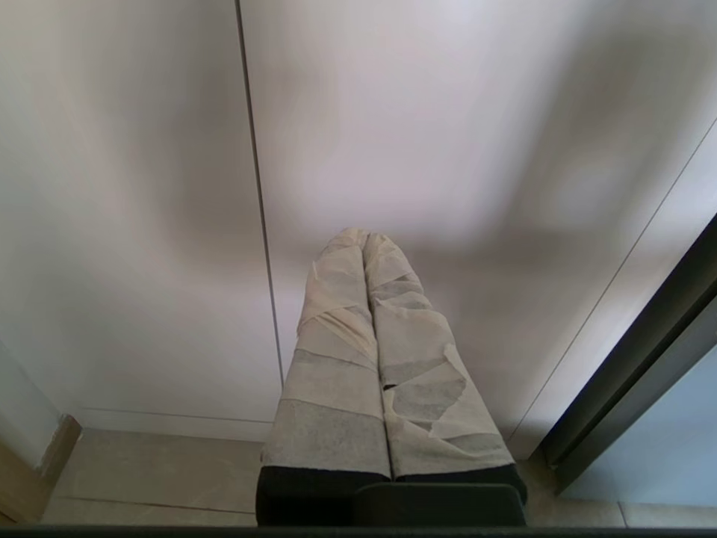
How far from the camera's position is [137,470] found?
102.0 cm

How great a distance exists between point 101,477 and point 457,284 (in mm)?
871

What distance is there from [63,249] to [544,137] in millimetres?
616

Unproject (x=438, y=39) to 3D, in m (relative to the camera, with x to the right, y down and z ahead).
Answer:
(0.071, -0.207, 0.446)

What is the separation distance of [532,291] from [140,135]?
1.794ft

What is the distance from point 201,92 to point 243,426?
77.5 centimetres

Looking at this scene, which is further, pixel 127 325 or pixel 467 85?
pixel 127 325

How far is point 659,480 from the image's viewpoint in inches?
40.11

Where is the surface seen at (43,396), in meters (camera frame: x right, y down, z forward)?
(-0.643, 0.260, 0.933)

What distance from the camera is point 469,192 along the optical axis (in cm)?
57.6

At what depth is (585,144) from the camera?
53.0 cm

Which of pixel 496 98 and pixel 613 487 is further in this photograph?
pixel 613 487

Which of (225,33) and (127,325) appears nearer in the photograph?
(225,33)

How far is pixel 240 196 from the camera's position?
57.4 cm

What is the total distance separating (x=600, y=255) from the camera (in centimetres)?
65.1

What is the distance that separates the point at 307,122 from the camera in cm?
50.4

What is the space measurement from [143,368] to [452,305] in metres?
0.567

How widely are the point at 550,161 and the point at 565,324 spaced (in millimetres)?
313

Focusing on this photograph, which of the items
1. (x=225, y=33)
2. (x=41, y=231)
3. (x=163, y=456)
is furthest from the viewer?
(x=163, y=456)

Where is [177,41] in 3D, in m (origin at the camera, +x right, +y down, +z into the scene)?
(-0.168, -0.211, 0.437)

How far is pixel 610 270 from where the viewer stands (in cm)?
67.2

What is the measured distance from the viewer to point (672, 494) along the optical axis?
1077mm

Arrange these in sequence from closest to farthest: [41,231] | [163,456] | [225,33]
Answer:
1. [225,33]
2. [41,231]
3. [163,456]
